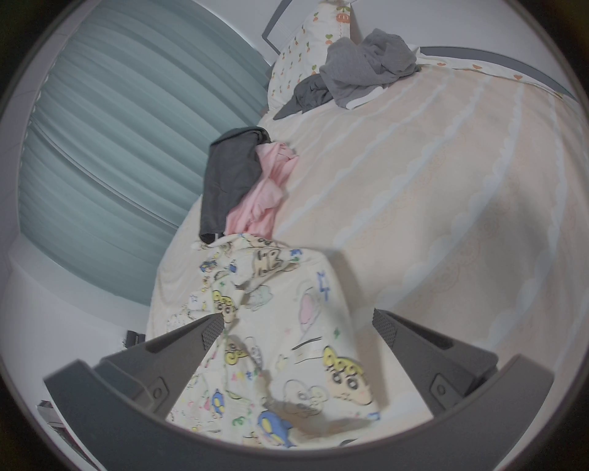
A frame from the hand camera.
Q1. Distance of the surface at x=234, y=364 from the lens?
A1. That's 168 millimetres.

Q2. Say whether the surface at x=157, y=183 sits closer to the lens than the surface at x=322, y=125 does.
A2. no

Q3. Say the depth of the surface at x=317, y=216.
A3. 204 millimetres or so.

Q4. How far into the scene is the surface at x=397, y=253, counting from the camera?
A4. It's about 122 millimetres away.

